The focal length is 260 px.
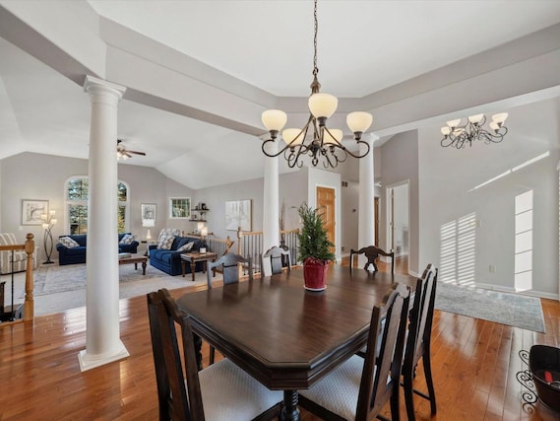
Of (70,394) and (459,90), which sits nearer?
(70,394)

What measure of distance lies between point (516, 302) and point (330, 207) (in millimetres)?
4198

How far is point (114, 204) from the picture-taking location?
2.40 m

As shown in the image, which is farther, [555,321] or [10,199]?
[10,199]

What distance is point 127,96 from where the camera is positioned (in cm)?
256

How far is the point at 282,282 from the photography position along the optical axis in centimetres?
214

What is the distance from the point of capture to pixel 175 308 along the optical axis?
0.94 metres

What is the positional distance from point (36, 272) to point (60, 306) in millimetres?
3540

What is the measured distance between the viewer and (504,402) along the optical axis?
1750mm

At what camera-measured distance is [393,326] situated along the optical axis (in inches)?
44.4

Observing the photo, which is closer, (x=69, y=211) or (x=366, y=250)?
(x=366, y=250)

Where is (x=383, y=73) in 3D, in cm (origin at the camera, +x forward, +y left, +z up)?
(293, -120, 158)

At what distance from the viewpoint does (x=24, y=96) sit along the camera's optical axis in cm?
364

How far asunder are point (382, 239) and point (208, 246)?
15.6ft

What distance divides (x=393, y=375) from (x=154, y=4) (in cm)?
302

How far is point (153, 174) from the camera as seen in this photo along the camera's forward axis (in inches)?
391

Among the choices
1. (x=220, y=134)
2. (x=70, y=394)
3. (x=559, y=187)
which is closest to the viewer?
(x=70, y=394)

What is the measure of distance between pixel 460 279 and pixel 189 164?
780cm

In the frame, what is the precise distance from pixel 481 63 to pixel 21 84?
5254 millimetres

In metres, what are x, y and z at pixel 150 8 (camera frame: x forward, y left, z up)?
(2.11, 1.03, 1.61)

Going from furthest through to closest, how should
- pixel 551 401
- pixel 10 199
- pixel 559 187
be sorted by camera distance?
1. pixel 10 199
2. pixel 559 187
3. pixel 551 401

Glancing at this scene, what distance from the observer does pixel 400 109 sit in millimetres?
3160

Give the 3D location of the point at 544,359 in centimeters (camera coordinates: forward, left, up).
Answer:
(186, -201, -112)
